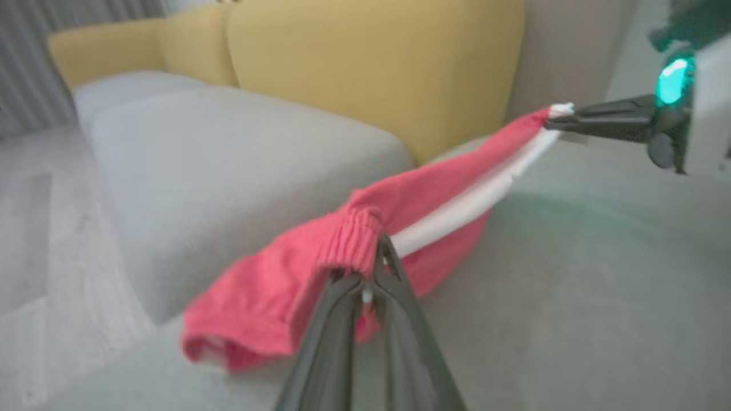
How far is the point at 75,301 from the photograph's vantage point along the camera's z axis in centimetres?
70.0

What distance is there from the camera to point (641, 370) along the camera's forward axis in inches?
6.34

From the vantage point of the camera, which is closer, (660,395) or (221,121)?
(660,395)

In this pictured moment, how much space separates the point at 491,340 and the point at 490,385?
3.0cm

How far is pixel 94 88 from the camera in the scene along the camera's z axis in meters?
1.45

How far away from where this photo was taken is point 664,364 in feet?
0.53

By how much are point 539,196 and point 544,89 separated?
1.828 ft

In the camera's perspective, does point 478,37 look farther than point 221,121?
No

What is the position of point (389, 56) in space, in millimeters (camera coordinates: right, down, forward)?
(53, -368, 629)

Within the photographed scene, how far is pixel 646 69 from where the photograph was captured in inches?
28.18

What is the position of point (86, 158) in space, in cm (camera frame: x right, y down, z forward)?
(-159.8, -34.4, 152.4)

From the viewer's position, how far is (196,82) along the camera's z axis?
1.40 m

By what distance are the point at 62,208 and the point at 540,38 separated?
1776mm

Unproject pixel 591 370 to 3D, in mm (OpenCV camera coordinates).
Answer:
(136, 92, 162)

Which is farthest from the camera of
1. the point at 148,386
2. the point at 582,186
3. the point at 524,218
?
the point at 582,186

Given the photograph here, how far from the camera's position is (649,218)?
0.29m

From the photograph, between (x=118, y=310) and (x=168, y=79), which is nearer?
(x=118, y=310)

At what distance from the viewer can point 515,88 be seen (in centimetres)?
75.3

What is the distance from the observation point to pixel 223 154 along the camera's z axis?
0.52 meters

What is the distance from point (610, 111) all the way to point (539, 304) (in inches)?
7.09

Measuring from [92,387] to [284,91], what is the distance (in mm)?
1000

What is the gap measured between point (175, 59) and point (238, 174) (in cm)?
185.3

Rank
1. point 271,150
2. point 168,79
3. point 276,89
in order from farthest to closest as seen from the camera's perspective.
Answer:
1. point 168,79
2. point 276,89
3. point 271,150
